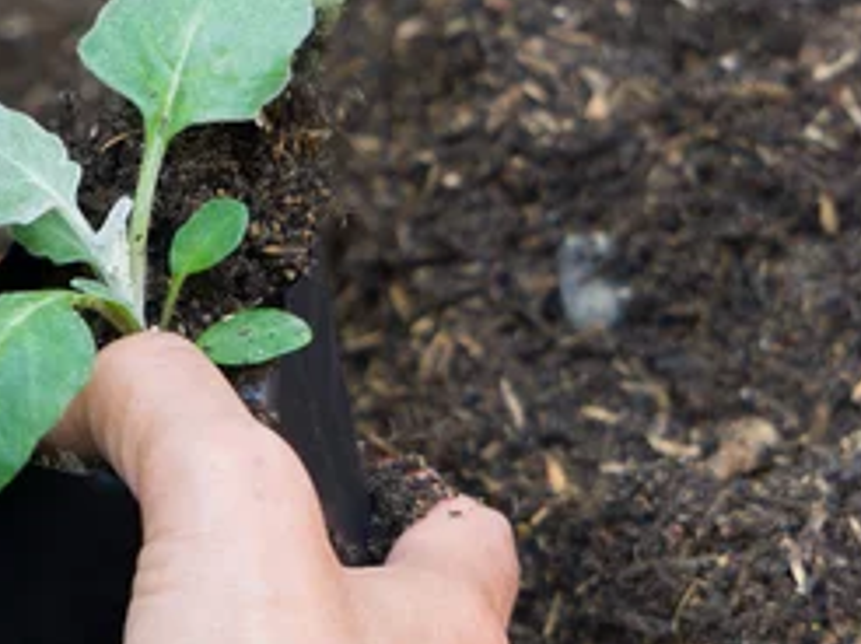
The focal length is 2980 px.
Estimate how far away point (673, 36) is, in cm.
79.4
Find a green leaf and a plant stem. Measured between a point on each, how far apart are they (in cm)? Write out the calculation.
Green leaf: at (201, 43), depth ~ 62.5 cm
Plant stem: at (145, 208), depth ~ 63.5 cm
Gap across the image ~ 3.6 cm
Depth gap = 63.5 - 62.5 = 1.0 cm
Straight-line distance = sqrt(gap across the image**2 + depth gap**2) = sqrt(3.6**2 + 1.0**2) = 3.7 cm
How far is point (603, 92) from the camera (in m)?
0.79
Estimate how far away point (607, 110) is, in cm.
78.5
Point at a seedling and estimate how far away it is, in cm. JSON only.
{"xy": [40, 204], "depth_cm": 61.9}
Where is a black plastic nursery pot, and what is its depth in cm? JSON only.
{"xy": [92, 568], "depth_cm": 62.4}
